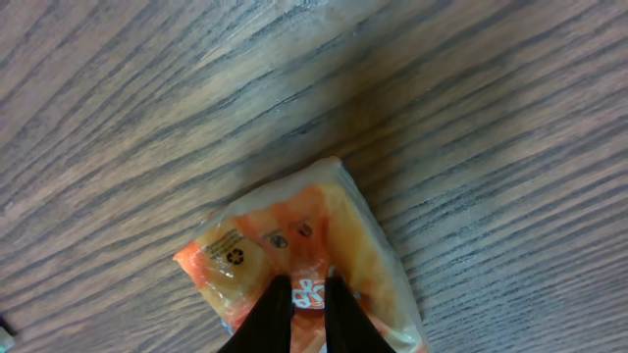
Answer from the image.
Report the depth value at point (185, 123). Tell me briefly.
Its depth is about 9.7 cm.

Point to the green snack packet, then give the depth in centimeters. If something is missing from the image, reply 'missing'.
missing

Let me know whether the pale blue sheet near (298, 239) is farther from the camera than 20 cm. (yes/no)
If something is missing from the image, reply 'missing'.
missing

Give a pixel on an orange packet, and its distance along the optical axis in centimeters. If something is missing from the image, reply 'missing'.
(295, 230), 8.8 cm

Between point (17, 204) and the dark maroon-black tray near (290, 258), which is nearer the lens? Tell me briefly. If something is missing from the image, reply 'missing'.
missing

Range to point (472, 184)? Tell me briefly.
The depth is 9.3 cm.

